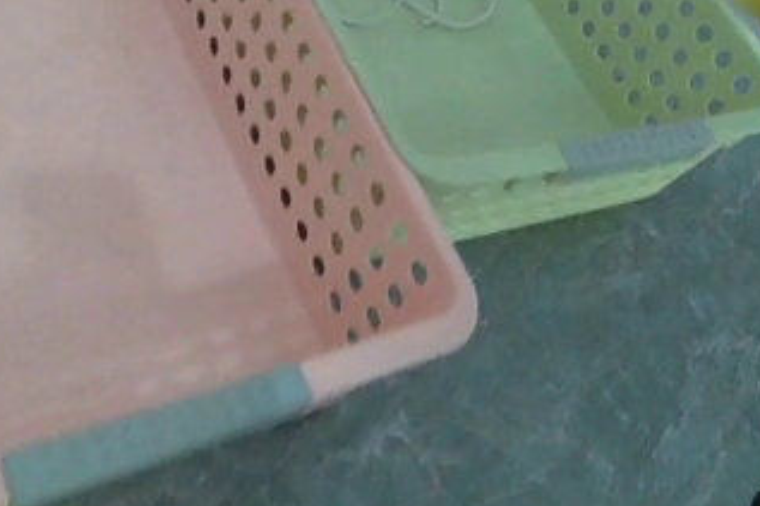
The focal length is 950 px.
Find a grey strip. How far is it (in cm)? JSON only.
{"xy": [63, 466], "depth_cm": 21.3}
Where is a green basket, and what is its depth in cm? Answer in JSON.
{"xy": [612, 70], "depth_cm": 46.6}
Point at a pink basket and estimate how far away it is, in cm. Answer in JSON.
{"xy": [15, 200], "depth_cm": 33.8}
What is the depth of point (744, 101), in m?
0.410
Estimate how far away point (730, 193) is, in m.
0.478
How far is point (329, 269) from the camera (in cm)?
33.5
